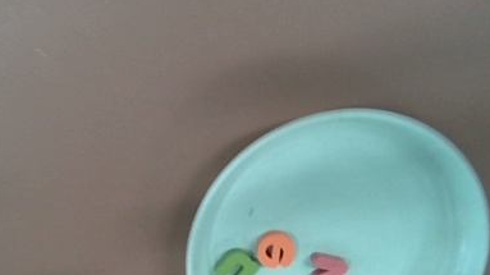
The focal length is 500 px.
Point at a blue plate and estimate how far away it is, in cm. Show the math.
Location: (369, 188)
Endpoints: (188, 247), (488, 247)
Size in the image = 488 - 188 = 300 px
Actual size: about 19.7 cm
Depth = focal length * actual size / size in the image = 500 * 19.7 / 300 = 32.8 cm
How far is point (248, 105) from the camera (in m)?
0.32
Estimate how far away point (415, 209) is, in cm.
33.5
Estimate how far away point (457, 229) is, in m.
0.33
